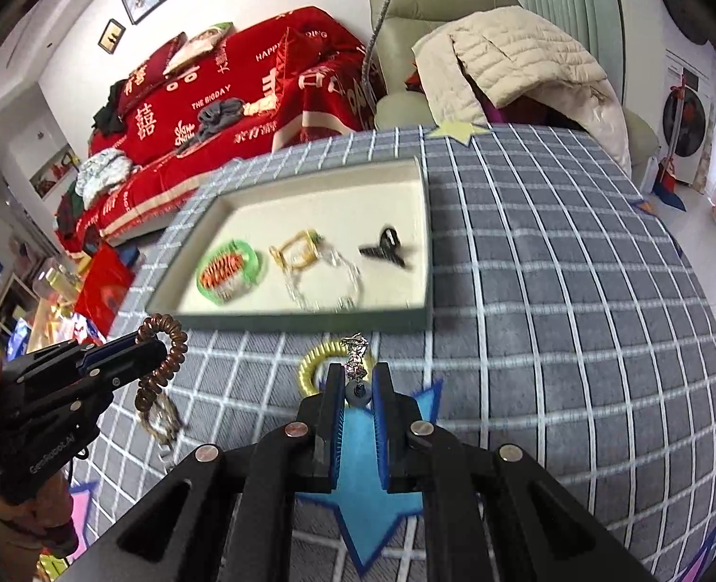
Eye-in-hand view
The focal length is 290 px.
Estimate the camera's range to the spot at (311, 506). 150 mm
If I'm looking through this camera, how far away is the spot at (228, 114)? 1184 mm
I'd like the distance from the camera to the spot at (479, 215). 274 mm
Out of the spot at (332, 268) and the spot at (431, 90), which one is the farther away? The spot at (431, 90)
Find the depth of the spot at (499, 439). 151 mm
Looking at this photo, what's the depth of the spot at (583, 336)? 172 mm
